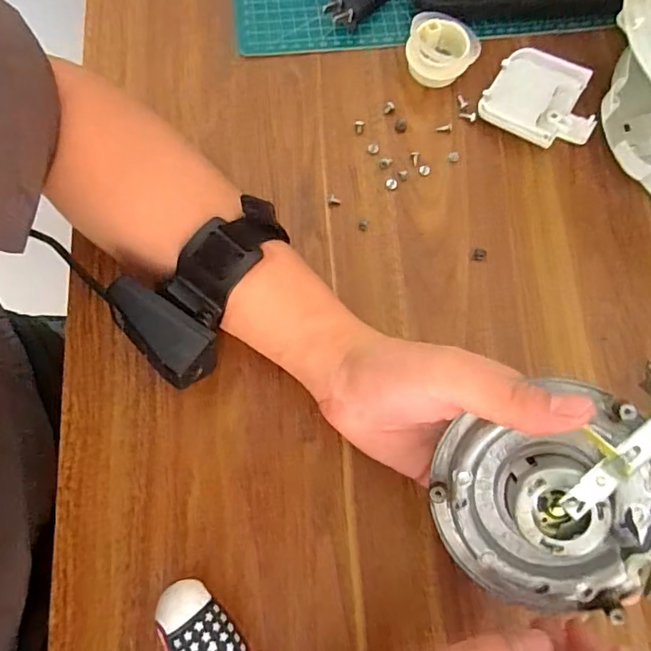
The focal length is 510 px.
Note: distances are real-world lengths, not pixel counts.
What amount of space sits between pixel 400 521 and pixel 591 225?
9.70 inches

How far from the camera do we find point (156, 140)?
0.973 feet

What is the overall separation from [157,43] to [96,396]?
275 millimetres

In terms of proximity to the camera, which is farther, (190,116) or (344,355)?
(190,116)

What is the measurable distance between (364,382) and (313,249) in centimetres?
13.2

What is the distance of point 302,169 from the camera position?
14.38 inches

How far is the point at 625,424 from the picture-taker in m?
0.229

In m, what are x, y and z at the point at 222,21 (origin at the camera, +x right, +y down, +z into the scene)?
(-0.080, -0.238, 0.398)

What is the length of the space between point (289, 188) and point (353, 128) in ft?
0.224

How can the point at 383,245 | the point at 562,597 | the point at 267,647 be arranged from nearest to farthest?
1. the point at 562,597
2. the point at 267,647
3. the point at 383,245

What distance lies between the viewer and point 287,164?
36.3 cm

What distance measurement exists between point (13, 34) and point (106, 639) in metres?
0.323

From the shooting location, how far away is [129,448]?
31.2cm

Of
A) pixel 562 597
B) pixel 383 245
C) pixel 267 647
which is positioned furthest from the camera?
pixel 383 245

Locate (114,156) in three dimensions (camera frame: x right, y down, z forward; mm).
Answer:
(-121, -96, 291)

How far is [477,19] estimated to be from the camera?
39.8 centimetres

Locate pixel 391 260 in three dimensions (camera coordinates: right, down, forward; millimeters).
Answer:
(45, -45, 350)

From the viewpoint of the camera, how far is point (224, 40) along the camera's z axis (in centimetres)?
39.4

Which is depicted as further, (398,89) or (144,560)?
(398,89)

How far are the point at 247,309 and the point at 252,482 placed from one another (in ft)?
0.356

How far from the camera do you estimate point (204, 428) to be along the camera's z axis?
316mm

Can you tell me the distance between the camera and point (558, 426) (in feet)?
0.695

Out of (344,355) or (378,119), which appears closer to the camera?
(344,355)
